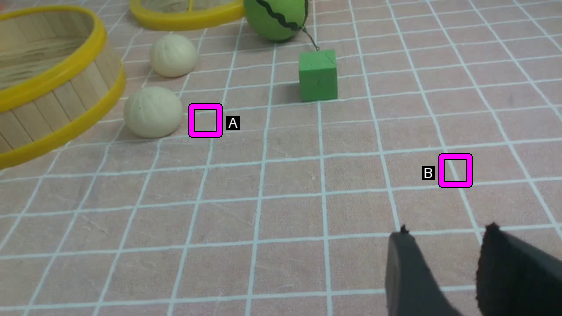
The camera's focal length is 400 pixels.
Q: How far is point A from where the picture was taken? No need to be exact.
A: 38 centimeters
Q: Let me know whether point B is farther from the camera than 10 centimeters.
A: yep
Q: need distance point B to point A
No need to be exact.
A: 23 centimeters
